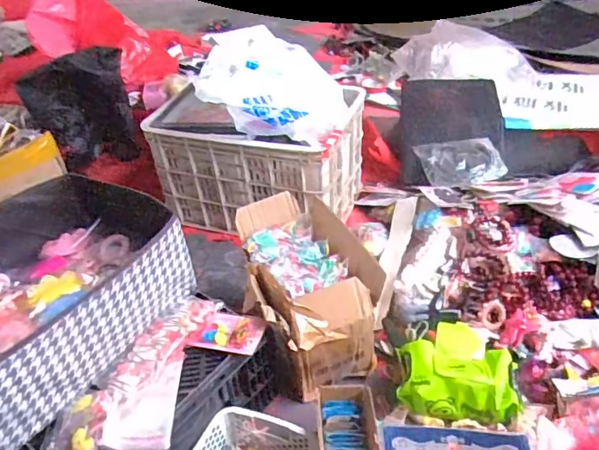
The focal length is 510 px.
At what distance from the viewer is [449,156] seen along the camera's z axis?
1403 millimetres

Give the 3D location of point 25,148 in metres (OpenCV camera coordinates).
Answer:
(-0.712, -0.199, 1.334)

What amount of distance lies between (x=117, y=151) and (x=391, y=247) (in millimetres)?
948

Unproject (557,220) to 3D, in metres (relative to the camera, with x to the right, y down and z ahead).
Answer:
(0.576, -0.011, 1.148)

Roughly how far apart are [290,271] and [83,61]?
3.177 feet

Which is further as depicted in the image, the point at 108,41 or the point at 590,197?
the point at 108,41

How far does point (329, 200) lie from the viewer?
4.199 ft

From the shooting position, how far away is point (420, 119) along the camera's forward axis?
1492 millimetres

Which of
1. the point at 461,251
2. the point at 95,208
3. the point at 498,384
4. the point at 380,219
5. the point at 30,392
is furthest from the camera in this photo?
the point at 380,219

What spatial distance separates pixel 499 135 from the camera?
142.8 cm

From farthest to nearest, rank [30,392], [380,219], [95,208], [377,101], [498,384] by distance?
[377,101], [380,219], [95,208], [498,384], [30,392]

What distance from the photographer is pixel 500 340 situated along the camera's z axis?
1018 millimetres

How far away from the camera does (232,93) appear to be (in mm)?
1138

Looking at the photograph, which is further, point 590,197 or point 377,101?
point 377,101

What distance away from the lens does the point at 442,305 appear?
1071 millimetres

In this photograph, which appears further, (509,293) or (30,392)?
(509,293)

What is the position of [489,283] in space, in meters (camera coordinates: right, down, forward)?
(0.396, 0.121, 1.069)

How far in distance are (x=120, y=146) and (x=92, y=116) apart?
0.452 ft

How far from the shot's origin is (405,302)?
1.085 meters

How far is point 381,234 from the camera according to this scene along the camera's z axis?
51.62 inches

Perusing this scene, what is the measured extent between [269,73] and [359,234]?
0.457 metres

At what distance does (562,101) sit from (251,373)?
125.6cm

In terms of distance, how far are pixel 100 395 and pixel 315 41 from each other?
1.645 meters
